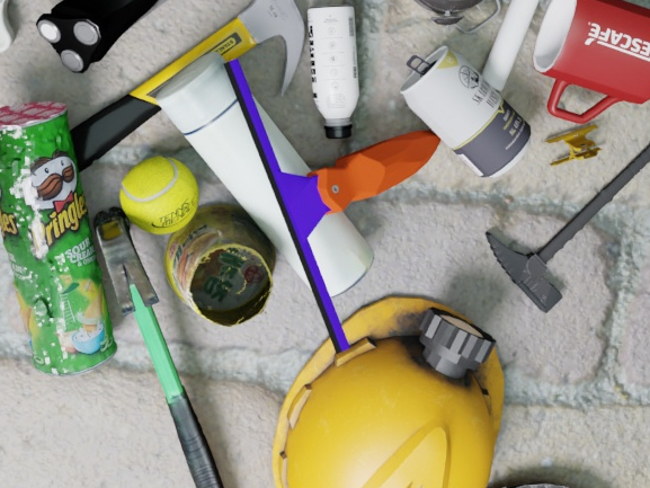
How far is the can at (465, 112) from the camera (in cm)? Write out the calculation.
Edge pixels: (410, 57), (516, 162)
Real size ≈ 13.2 cm
Size in pixels = √((516 − 410)² + (162 − 57)²) = 149 px
Focal length ≈ 1030 px
Depth = focal length × real size ÷ size in pixels = 1030 × 13.2 ÷ 149 = 91.2 cm
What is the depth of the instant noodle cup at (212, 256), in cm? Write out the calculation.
Edge pixels: (222, 202), (222, 325)
Real size ≈ 10.4 cm
Size in pixels = 325 − 202 = 123 px
Depth = focal length × real size ÷ size in pixels = 1030 × 10.4 ÷ 123 = 87.1 cm
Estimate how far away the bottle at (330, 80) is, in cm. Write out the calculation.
Edge pixels: (330, 6), (337, 139)
Real size ≈ 11.6 cm
Size in pixels = √((337 − 330)² + (139 − 6)²) = 133 px
Depth = focal length × real size ÷ size in pixels = 1030 × 11.6 ÷ 133 = 89.8 cm
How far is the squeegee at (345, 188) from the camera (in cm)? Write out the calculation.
Edge pixels: (419, 132), (335, 353)
Real size ≈ 20.1 cm
Size in pixels = √((419 − 335)² + (353 − 132)²) = 236 px
Depth = focal length × real size ÷ size in pixels = 1030 × 20.1 ÷ 236 = 87.7 cm
